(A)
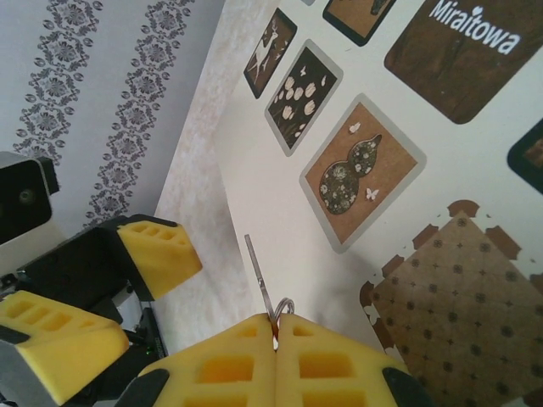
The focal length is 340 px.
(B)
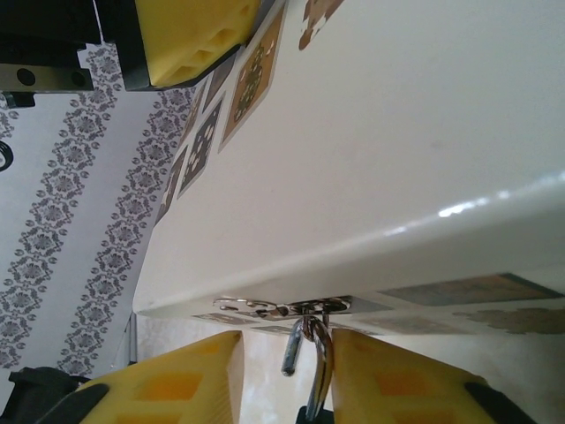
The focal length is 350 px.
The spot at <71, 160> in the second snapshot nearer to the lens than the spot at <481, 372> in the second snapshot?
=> no
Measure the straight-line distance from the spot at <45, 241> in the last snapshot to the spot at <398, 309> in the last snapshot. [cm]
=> Best guess: 75.2 cm.
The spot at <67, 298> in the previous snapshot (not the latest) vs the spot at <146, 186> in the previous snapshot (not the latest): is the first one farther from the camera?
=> no
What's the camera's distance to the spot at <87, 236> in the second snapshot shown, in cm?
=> The spot at <87, 236> in the second snapshot shown sits about 68.5 cm away.
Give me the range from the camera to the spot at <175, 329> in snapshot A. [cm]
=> Somewhere near 41.3 cm.
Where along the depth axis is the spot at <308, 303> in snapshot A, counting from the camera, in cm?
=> About 10.8 cm.
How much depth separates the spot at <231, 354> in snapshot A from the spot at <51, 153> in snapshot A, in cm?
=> Close to 51.0 cm.
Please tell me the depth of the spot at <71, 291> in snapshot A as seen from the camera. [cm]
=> The depth is 20.9 cm.
